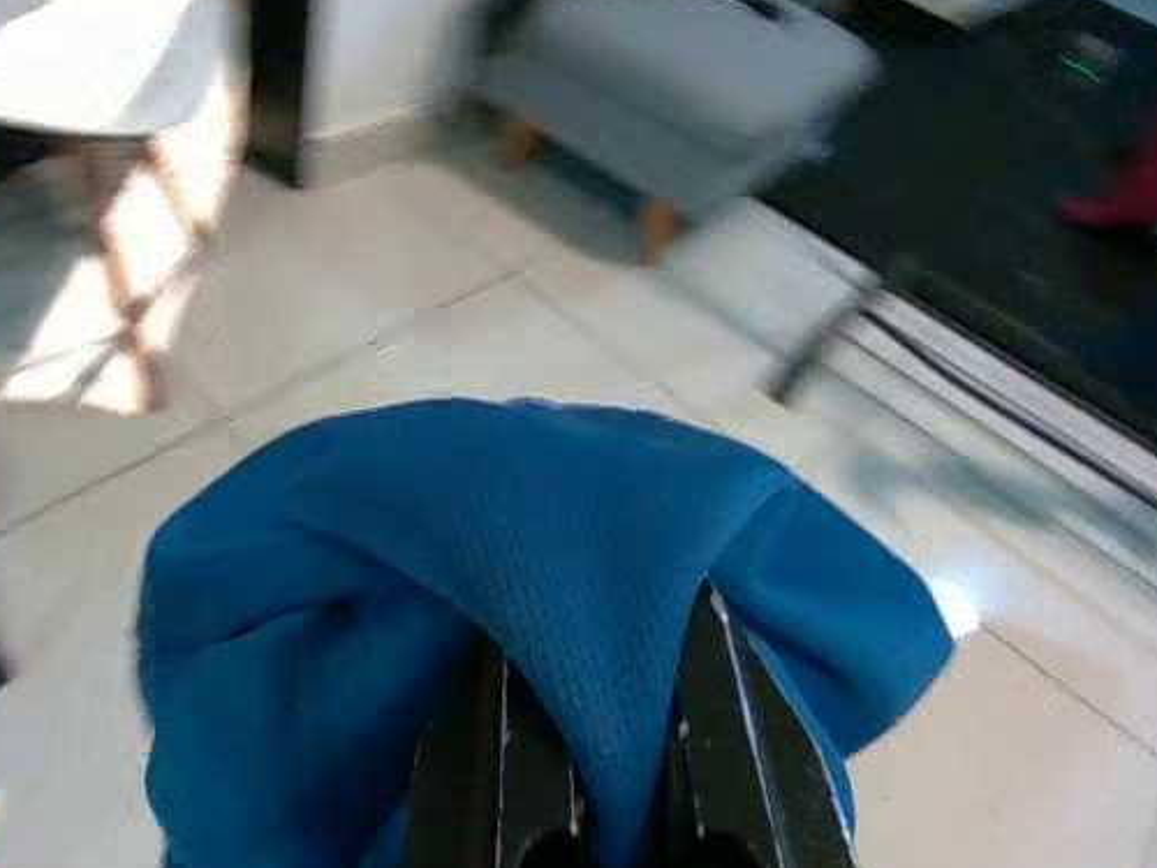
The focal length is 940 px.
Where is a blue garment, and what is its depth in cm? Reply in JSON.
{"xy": [322, 591], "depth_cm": 10.5}
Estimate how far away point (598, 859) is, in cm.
6.9
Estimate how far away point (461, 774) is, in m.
0.069
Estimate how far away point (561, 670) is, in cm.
7.3
